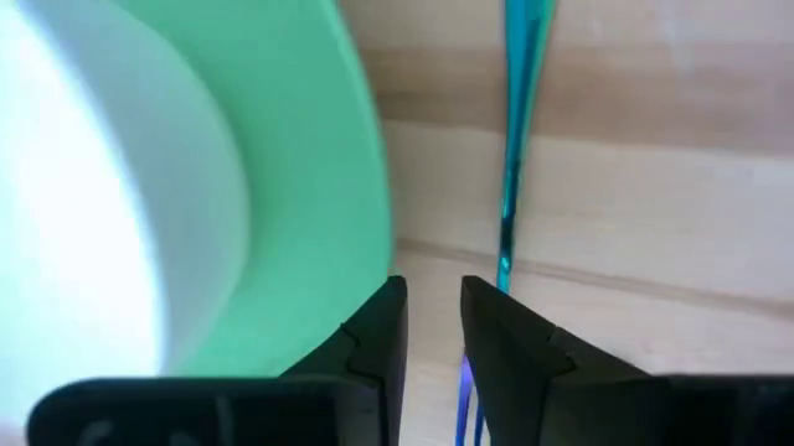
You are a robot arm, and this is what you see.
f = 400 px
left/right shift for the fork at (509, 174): Right by 26 mm
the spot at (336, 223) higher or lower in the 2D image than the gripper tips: Higher
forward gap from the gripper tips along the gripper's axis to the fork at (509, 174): 35 mm
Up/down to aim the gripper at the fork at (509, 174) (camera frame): Up
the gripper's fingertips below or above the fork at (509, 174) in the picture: Below
